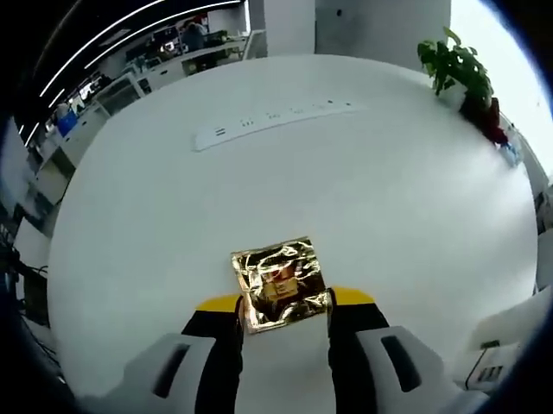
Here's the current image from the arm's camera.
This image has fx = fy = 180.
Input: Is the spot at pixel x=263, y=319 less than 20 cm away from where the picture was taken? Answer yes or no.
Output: yes
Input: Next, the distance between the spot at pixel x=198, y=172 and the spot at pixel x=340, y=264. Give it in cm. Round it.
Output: 18 cm
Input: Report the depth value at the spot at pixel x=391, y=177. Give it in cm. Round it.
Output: 18 cm
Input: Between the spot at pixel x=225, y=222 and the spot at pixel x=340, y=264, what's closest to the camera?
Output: the spot at pixel x=340, y=264
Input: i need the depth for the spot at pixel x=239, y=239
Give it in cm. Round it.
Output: 15 cm
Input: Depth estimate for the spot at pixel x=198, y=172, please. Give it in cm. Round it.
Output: 20 cm
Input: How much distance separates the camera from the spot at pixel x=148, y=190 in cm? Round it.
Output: 19 cm
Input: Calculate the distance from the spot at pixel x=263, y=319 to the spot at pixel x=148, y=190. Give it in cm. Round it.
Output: 21 cm
